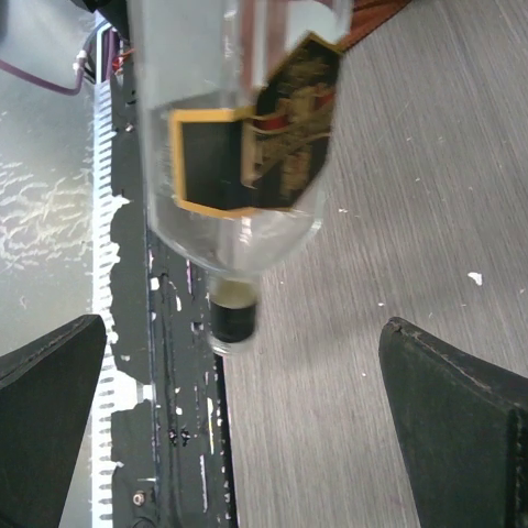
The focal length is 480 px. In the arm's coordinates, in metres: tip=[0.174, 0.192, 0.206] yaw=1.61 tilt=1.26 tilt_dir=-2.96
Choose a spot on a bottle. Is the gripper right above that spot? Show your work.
Bottle: at (234, 57)
Going straight down, the gripper lands at: (363, 389)
Offset right in the picture ~ 0.011 m, ignoring height (the point only appears left of the landing spot because of the viewpoint)
Offset up in the picture ~ 0.080 m
Picture right, in the arm's axes = (cos(yaw), sin(yaw)) = (cos(1.61), sin(1.61)) = (-0.039, 0.999)
Picture up, in the arm's axes = (-sin(yaw), cos(yaw)) = (-0.999, -0.039)
Move = offset right * picture right + offset up * picture up = 0.011 * (-0.039, 0.999) + 0.080 * (-0.999, -0.039) = (-0.080, 0.008) m
New position = tip + move = (0.174, 0.192) + (-0.080, 0.008) = (0.094, 0.200) m
Length of the move = sqrt((-0.080)**2 + 0.008**2) = 0.080 m
Lined up (within 0.02 m)? 0.080 >= 0.02, so no
